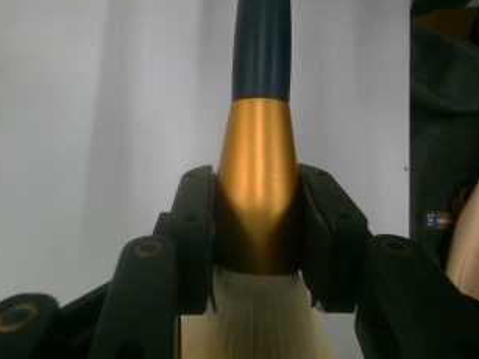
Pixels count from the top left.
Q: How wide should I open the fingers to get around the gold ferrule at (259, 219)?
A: Approx. 19 mm.
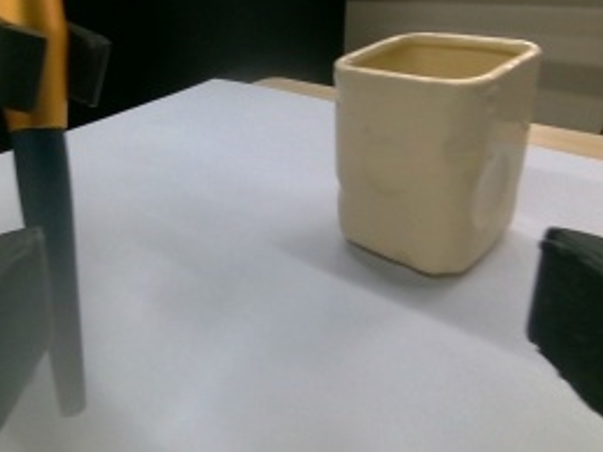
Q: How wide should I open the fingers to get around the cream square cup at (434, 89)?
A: Approx. 96 mm.
